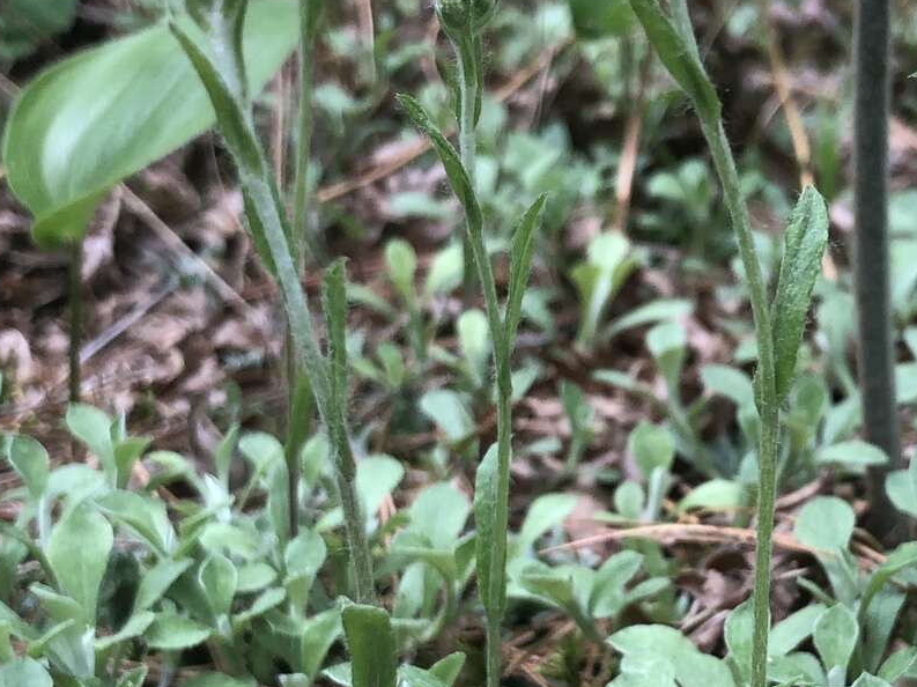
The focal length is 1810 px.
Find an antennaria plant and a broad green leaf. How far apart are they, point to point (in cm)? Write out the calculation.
Antennaria plant: at (807, 231), depth ≈ 19.7 cm
Broad green leaf: at (120, 116), depth ≈ 33.3 cm
Offset in the image plane ≈ 12.3 cm
Depth offset = 33.3 - 19.7 = 13.6 cm
Straight-line distance = sqrt(offset in the image plane^2 + depth offset^2) = sqrt(12.3^2 + 13.6^2) = 18.3 cm
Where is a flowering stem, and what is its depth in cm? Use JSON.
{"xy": [767, 360], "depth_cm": 19.3}
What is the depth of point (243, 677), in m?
0.305
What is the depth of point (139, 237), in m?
0.456
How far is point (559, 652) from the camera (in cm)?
31.0
